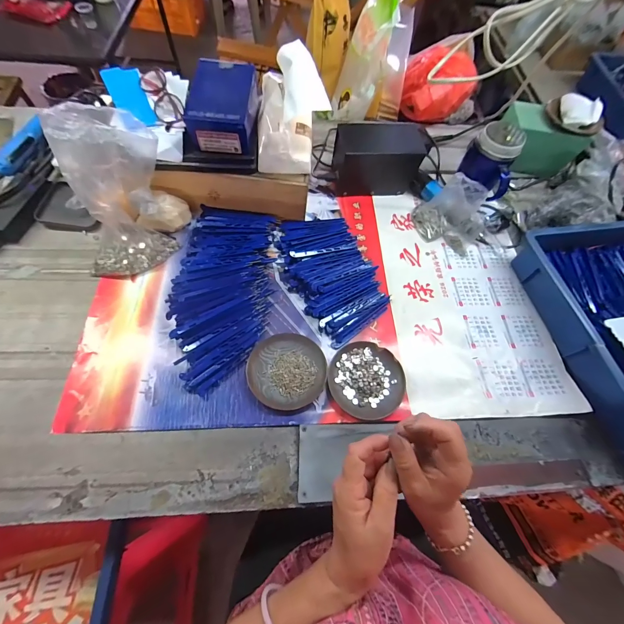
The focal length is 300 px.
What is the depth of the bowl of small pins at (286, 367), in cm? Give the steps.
Endpoints: (245, 372), (326, 372)
True span ≈ 12.3 cm
Span in the image = 326 - 245 = 81 px
Depth = focal length · true span / span in the image = 300 · 12.3 / 81 = 45.6 cm
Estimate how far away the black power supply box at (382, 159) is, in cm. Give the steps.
Endpoints: (333, 148), (431, 148)
True span ≈ 20.1 cm
Span in the image = 431 - 333 = 98 px
Depth = focal length · true span / span in the image = 300 · 20.1 / 98 = 61.5 cm
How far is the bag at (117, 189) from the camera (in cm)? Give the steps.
Endpoints: (73, 102), (135, 276)
True span ≈ 28.7 cm
Span in the image = √((135 - 73)² + (276 - 102)²) = 185 px
Depth = focal length · true span / span in the image = 300 · 28.7 / 185 = 46.5 cm
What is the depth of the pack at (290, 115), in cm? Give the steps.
Endpoints: (298, 39), (285, 174)
True span ≈ 22.4 cm
Span in the image = √((298 - 285)² + (174 - 39)²) = 136 px
Depth = focal length · true span / span in the image = 300 · 22.4 / 136 = 49.4 cm
